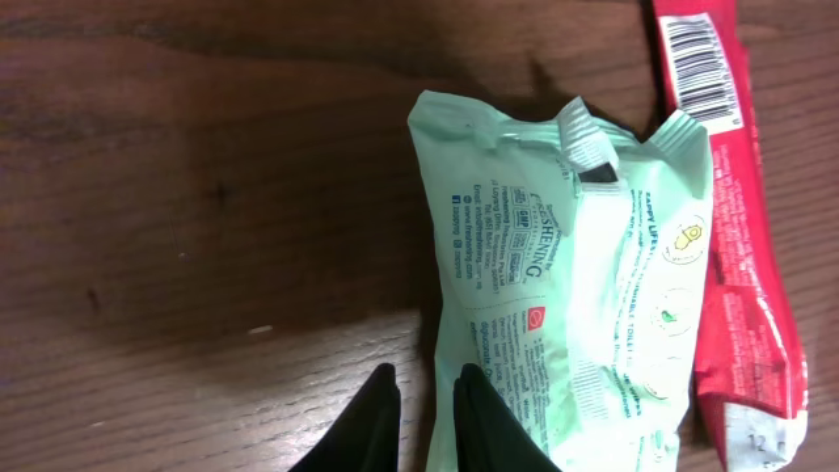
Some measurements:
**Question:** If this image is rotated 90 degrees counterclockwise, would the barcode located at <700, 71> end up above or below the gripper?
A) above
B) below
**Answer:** A

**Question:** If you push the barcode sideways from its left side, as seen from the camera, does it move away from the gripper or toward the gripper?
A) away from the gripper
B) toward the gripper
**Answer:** A

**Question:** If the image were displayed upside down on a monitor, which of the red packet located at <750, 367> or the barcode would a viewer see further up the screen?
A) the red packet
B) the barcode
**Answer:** A

